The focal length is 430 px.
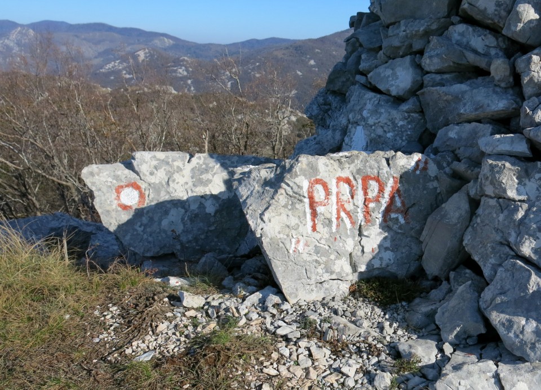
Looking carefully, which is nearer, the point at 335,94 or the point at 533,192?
the point at 533,192

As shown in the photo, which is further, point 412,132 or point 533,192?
point 412,132

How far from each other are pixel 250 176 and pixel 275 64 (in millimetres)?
11453

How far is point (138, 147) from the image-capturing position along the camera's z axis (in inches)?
424

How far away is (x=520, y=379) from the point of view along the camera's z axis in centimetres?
272

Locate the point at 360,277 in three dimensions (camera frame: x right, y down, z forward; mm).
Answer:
(853, 781, 4082)

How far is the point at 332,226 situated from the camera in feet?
13.2

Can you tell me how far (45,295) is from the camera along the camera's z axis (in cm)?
395

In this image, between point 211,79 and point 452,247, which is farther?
point 211,79

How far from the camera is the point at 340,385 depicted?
2.95m

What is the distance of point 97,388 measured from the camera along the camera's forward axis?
117 inches

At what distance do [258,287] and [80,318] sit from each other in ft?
5.30

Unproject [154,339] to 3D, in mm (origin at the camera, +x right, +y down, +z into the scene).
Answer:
(-929, 1162, 3449)

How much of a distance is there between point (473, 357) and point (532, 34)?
300 centimetres

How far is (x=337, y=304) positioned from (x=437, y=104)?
2.46 m

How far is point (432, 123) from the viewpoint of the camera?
15.6 ft

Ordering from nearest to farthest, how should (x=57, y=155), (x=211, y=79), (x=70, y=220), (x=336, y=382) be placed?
(x=336, y=382)
(x=70, y=220)
(x=57, y=155)
(x=211, y=79)

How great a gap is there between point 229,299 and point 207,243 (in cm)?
118

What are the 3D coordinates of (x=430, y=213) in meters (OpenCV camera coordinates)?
(1.54, 0.17, 4.14)

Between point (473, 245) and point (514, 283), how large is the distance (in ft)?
1.66

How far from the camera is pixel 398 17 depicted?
5129mm

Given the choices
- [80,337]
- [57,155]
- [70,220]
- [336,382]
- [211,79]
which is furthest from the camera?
[211,79]

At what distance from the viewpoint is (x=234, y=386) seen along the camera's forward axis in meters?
2.92
